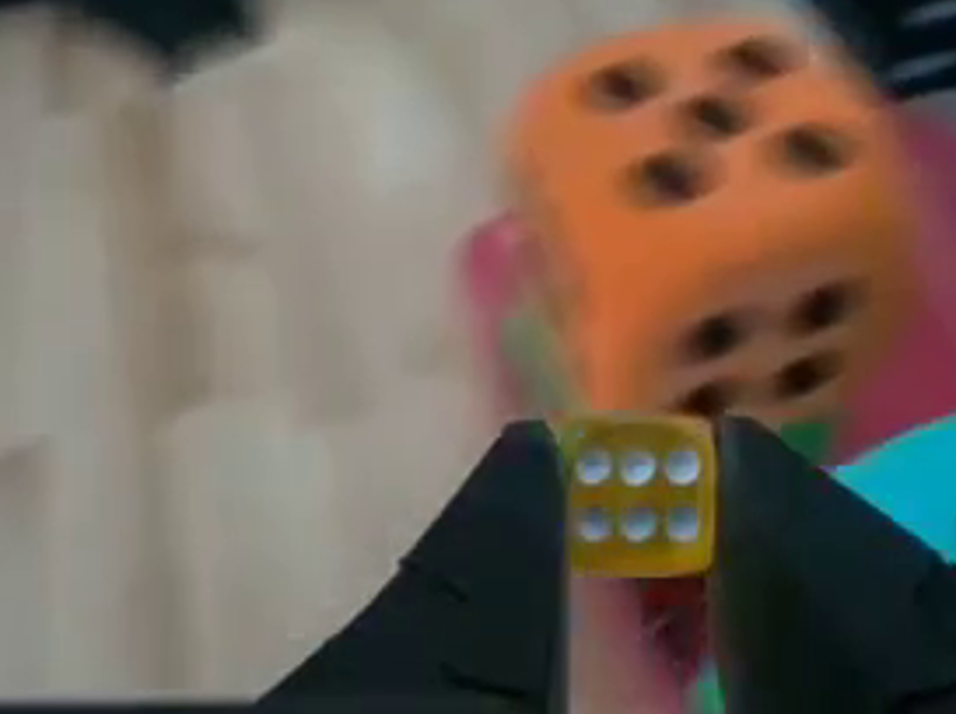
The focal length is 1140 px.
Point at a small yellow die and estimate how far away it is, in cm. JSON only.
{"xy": [639, 495], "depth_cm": 9.8}
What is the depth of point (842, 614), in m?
0.068
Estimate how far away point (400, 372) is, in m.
0.411
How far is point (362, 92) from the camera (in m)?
0.521
